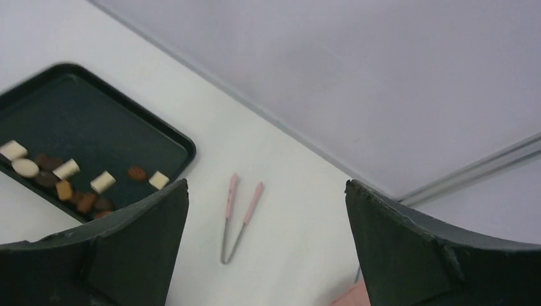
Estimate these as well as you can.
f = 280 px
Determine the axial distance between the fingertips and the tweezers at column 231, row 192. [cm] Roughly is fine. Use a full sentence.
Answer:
The axial distance from the jaws to the tweezers at column 231, row 192 is 22 centimetres.
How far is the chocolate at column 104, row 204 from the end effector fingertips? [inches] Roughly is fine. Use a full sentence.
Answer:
The straight-line distance between the gripper tips and the chocolate at column 104, row 204 is 17 inches.
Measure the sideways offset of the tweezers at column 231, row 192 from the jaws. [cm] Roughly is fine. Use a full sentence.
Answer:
The lateral offset of the tweezers at column 231, row 192 from the gripper fingertips is 8 centimetres left.
